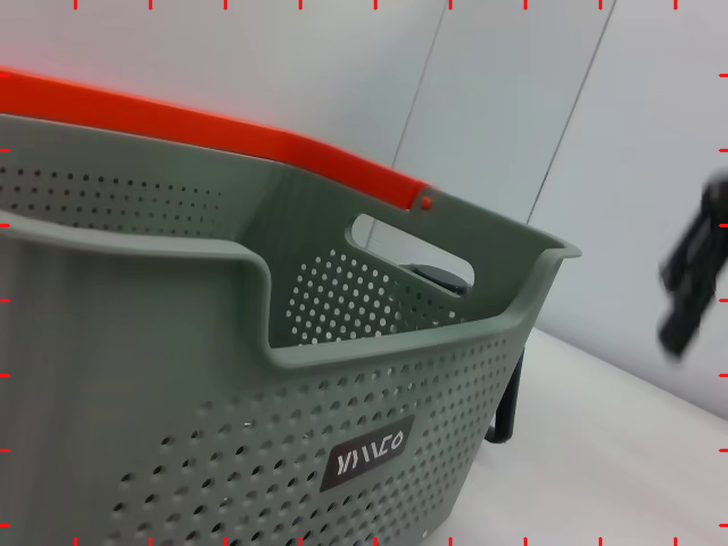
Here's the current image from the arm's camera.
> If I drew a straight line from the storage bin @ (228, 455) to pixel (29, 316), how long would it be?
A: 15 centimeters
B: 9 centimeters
B
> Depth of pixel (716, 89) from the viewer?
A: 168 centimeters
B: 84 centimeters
B
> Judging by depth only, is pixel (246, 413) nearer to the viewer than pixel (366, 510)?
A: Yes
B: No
A
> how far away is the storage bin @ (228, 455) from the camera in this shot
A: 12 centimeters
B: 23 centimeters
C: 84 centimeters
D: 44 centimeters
B
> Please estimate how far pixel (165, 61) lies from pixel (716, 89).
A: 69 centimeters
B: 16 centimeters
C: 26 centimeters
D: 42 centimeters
A
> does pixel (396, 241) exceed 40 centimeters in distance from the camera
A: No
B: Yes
B
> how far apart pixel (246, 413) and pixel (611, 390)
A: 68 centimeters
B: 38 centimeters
A
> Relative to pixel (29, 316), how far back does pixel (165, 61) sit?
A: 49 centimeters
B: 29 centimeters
B
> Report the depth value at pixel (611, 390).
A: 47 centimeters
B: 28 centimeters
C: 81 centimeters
C
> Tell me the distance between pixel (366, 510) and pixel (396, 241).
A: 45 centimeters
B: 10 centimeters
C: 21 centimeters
A
